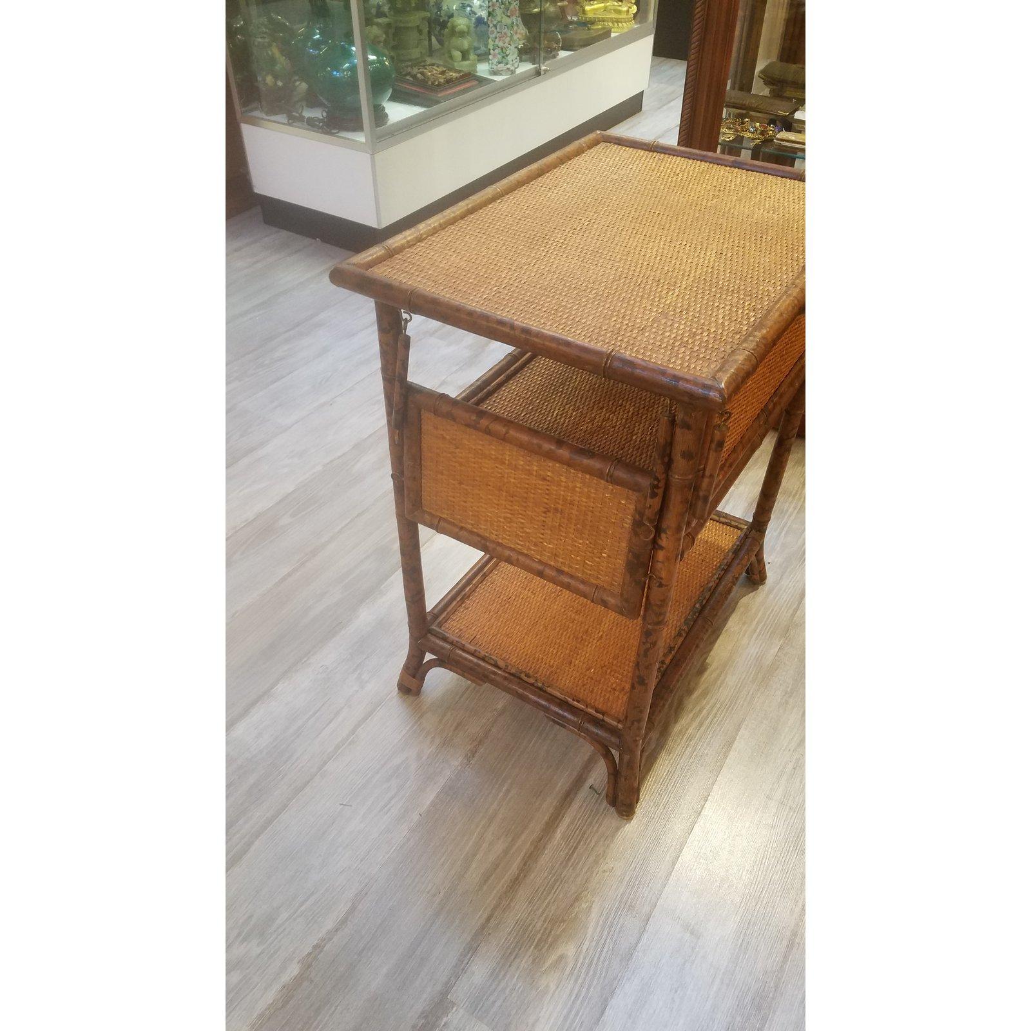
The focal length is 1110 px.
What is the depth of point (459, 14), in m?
3.029
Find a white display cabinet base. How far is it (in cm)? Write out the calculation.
Location: (436, 152)
Edge pixels: (263, 207), (647, 84)
Apparent span = √((647 − 263)² + (207 − 84)²) = 403 px
Physical span ≈ 112.4 cm
Depth = focal length × physical span / apparent span = 1110 × 112.4 / 403 = 309.6 cm
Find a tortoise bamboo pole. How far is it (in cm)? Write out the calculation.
Location: (659, 596)
Edge pixels: (622, 816), (693, 410)
Apparent span = √((693 − 622)² + (816 − 410)²) = 412 px
Physical span ≈ 48.1 cm
Depth = focal length × physical span / apparent span = 1110 × 48.1 / 412 = 129.6 cm
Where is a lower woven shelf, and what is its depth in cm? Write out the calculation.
Location: (577, 624)
Edge pixels: (431, 633), (716, 584)
Apparent span = √((716 − 431)² + (633 − 584)²) = 289 px
Physical span ≈ 44.0 cm
Depth = focal length × physical span / apparent span = 1110 × 44.0 / 289 = 169.0 cm
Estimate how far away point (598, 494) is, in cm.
128.6
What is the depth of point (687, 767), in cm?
166.4
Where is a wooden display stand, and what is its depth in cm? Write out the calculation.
Location: (593, 422)
Edge pixels: (618, 814), (639, 144)
Apparent span = √((639 − 618)² + (814 − 144)²) = 670 px
Physical span ≈ 82.9 cm
Depth = focal length × physical span / apparent span = 1110 × 82.9 / 670 = 137.3 cm
